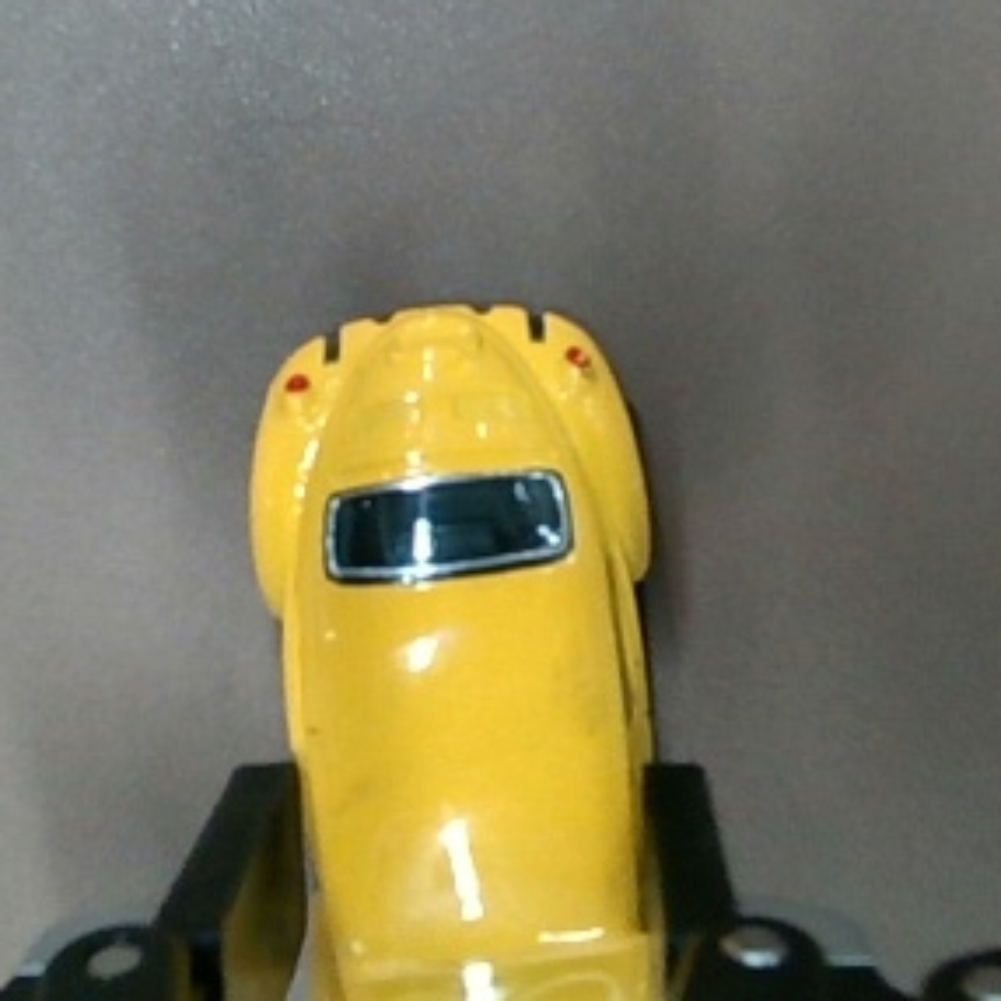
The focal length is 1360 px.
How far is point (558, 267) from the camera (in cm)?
17.3
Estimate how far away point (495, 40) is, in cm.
16.9
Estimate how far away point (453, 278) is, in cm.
17.3
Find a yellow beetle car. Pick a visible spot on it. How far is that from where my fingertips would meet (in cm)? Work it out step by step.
Where the fingertips would meet: at (468, 827), depth ~ 16.4 cm
Yellow beetle car: at (453, 505), depth ~ 14.3 cm
Forward = object depth - fingertip depth = 14.3 - 16.4 = -2.1 cm
Right of the fingertips ~ 0.0 cm
Down from the fingertips ~ -4.2 cm
Straight-line distance = sqrt(forward**2 + right**2 + down**2) = sqrt((-2.1)**2 + 0.0**2 + (-4.2)**2) = 4.7 cm
